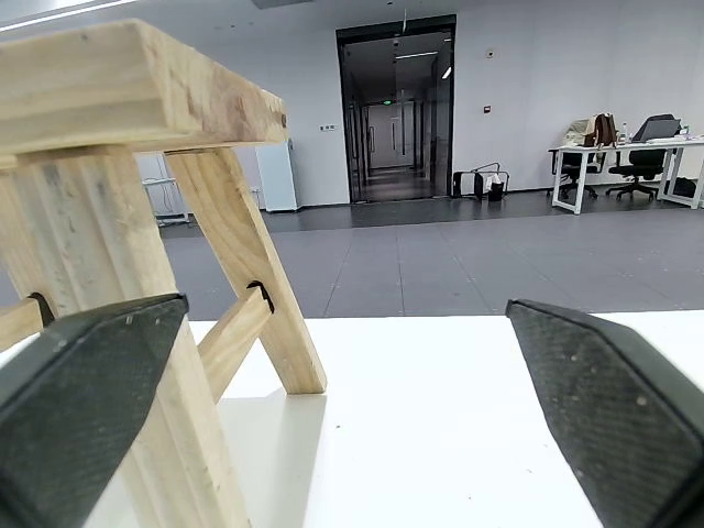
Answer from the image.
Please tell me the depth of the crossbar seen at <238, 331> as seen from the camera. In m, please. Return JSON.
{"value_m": 0.193}

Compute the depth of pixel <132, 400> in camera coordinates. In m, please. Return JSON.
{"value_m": 0.074}

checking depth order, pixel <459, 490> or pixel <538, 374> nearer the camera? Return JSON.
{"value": "pixel <538, 374>"}

